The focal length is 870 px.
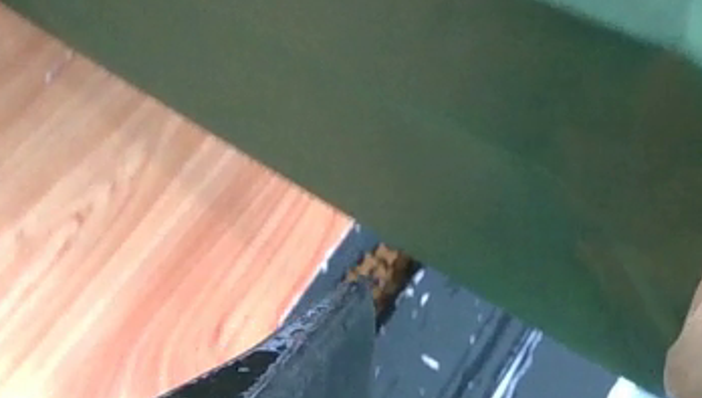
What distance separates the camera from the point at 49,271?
1.064ft

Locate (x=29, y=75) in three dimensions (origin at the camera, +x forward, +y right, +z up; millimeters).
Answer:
(325, -105, 42)

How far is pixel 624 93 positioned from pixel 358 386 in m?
0.059

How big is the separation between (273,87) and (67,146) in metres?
0.157

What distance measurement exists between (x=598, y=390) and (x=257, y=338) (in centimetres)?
16.5

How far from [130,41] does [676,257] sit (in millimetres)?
154

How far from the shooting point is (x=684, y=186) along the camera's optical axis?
0.117 meters

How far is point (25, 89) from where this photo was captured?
1.064 feet

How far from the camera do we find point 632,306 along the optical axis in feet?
0.501

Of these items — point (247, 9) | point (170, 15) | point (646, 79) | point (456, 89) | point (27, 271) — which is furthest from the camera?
point (27, 271)

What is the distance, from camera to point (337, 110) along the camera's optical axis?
7.07 inches

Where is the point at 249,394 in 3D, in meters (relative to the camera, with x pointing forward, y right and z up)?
(0.097, -0.010, -0.021)

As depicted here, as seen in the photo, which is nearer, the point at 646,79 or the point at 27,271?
the point at 646,79

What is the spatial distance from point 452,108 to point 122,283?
0.213m

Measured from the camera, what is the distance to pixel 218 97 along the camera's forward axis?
0.219 m

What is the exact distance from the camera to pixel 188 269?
1.118ft

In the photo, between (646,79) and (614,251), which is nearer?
(646,79)

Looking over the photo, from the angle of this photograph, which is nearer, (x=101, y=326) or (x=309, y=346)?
(x=309, y=346)

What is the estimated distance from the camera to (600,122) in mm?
120

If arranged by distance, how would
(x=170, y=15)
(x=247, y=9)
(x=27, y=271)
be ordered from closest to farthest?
(x=247, y=9) → (x=170, y=15) → (x=27, y=271)

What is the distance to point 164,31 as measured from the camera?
0.209 metres

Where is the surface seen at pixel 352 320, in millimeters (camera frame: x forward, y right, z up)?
(129, 1, -17)
